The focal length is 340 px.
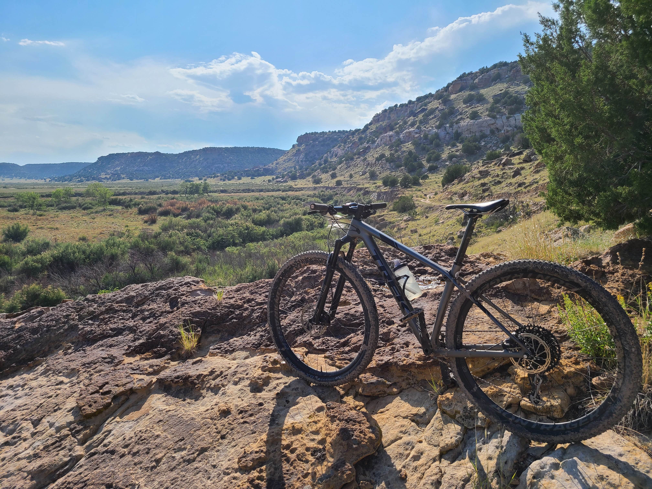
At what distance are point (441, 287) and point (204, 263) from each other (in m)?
11.8

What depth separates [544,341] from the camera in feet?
6.91

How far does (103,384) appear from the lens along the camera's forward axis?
329 centimetres

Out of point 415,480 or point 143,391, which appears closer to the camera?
point 415,480

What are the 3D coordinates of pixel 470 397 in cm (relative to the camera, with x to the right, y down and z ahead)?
(95, 101, 227)

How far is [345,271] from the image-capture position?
2.93 metres

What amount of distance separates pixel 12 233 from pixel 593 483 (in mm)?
29830

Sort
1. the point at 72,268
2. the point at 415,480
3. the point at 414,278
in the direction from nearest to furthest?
the point at 415,480
the point at 414,278
the point at 72,268

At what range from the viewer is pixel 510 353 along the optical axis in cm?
219

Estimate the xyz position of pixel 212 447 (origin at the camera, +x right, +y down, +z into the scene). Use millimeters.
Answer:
(-834, 1493, 2520)

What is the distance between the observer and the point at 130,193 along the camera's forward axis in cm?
6406

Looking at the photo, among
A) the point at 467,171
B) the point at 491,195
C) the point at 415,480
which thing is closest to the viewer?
the point at 415,480

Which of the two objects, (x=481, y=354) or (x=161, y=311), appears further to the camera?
(x=161, y=311)

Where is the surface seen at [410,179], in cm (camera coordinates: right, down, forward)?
(996, -768, 4059)

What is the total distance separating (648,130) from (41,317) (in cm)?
921

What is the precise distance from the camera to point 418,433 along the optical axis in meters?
2.38

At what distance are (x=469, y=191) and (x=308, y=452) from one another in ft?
84.5

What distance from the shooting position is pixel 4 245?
689 inches

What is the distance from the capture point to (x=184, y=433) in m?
2.66

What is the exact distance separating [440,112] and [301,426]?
80318mm

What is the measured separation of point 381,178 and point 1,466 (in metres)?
56.7

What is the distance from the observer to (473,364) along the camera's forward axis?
2.59m

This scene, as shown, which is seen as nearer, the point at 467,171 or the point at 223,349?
the point at 223,349
